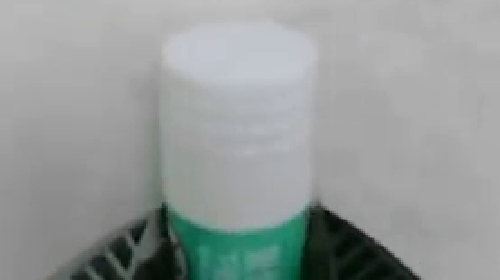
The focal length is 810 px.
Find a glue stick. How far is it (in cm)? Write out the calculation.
Pixel: (240, 181)
Edge pixels: (177, 253), (300, 253)
Apparent size = 300 − 177 = 123 px
Actual size ≈ 1.8 cm
Depth = focal length × actual size / apparent size = 810 × 1.8 / 123 = 11.9 cm
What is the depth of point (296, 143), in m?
0.112
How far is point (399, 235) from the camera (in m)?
0.140
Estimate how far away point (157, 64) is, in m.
0.128
